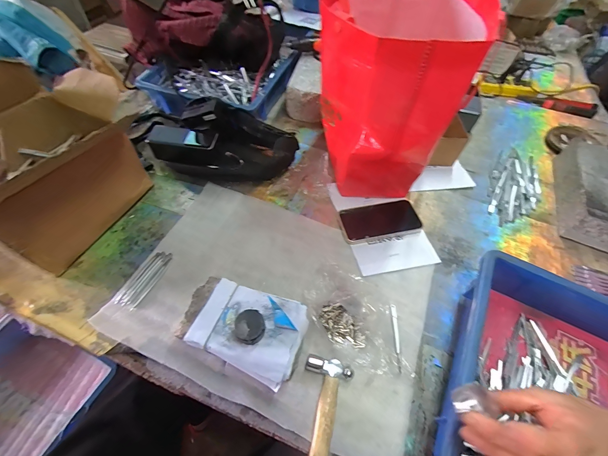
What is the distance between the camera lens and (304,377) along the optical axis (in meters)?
0.365

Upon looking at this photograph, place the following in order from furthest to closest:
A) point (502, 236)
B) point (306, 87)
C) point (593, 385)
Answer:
point (306, 87) → point (502, 236) → point (593, 385)

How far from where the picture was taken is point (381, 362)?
373 mm

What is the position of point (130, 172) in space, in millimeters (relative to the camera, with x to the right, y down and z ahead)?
(-287, -92, 455)

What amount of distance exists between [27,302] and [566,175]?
3.135 feet

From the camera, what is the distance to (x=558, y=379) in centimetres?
35.5

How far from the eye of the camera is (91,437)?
35.5cm

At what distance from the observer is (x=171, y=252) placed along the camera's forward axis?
45.1 cm

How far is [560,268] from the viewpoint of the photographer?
1.544 feet

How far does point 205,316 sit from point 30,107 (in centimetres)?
40.5

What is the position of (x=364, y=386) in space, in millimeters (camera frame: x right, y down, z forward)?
(79, 207, 360)

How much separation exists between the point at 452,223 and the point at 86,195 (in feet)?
1.980

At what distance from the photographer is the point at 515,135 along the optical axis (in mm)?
663

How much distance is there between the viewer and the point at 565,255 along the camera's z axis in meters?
0.484

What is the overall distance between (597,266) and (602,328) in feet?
0.449

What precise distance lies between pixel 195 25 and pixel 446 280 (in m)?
0.669

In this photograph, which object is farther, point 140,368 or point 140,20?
point 140,20

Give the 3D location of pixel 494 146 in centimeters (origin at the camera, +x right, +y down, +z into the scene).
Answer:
(43.7, -18.7, 63.4)

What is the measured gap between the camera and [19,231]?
343 mm

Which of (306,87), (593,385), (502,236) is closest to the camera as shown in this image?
(593,385)

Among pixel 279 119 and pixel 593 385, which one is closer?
pixel 593 385

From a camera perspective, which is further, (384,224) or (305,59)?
(305,59)

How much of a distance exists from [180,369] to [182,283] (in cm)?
12.7
